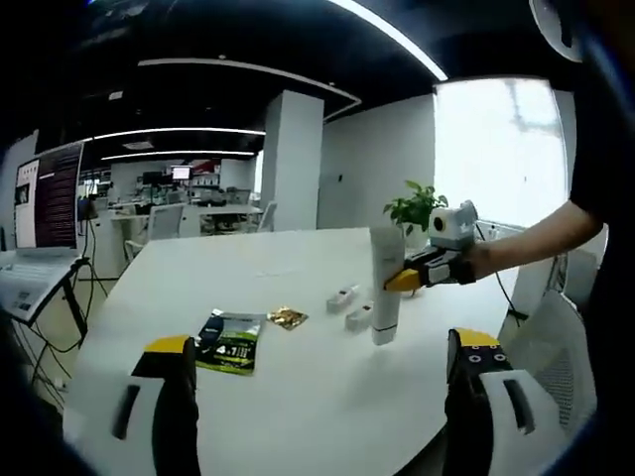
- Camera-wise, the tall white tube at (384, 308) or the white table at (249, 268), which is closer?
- Pretty sure it's the tall white tube.
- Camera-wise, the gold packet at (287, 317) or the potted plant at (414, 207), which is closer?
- Pretty sure it's the gold packet.
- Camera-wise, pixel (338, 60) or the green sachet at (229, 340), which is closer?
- Pretty sure it's the green sachet at (229, 340).
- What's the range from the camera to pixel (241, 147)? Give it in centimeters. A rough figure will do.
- Around 539 cm.
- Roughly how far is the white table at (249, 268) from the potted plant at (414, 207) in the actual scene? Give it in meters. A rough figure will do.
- Best guess: 0.83 m.
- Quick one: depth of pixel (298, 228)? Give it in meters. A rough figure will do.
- 3.27 m or so.
